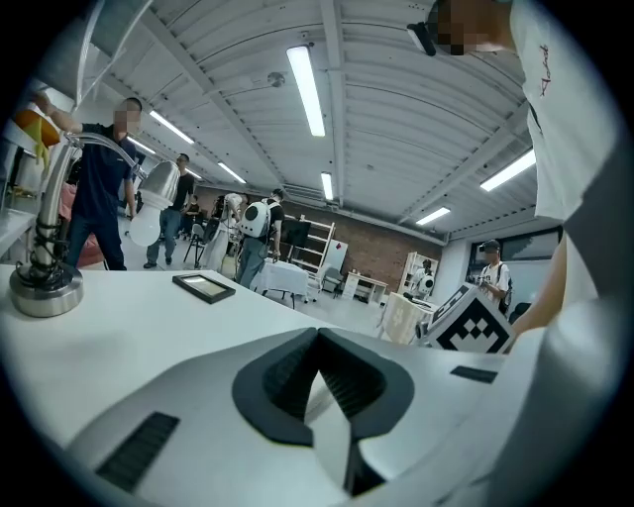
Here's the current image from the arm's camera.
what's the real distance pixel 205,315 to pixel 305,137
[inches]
112.3 inches
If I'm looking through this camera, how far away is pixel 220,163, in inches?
125.0 inches
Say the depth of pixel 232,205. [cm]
213.8 centimeters
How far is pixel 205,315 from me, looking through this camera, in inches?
9.9 inches
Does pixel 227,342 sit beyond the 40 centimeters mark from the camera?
no
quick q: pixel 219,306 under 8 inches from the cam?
no
